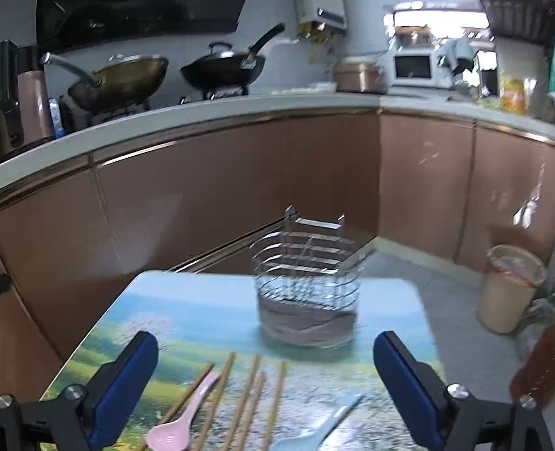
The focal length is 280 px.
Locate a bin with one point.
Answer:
(508, 288)

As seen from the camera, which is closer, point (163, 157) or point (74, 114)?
point (163, 157)

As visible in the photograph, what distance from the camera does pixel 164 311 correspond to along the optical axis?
0.473 meters

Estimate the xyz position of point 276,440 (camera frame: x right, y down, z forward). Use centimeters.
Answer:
(0.1, 24.2, 25.1)

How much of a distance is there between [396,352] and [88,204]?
1.947 ft

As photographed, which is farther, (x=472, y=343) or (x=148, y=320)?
(x=472, y=343)

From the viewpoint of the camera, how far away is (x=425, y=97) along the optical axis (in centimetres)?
141.2

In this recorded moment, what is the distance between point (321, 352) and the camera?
37.2 cm

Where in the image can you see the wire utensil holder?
[307, 291]

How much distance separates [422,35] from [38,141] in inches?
74.77

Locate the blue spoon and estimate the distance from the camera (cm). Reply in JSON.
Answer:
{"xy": [307, 438], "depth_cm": 24.3}

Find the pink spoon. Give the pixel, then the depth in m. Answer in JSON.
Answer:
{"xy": [178, 424], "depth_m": 0.260}

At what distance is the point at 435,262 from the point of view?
1222mm

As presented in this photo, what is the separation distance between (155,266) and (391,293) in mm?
529

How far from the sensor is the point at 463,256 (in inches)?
42.83

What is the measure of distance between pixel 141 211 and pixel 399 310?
0.558 m

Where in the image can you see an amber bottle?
(546, 361)

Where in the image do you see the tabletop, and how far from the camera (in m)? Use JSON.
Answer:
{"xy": [408, 305], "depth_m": 0.436}

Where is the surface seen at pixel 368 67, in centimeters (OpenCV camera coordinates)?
(52.7, -92.5, 139.2)

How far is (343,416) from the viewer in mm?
272

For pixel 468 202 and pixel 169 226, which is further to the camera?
pixel 468 202

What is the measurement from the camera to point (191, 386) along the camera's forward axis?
323 millimetres

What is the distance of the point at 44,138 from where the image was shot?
0.426 meters
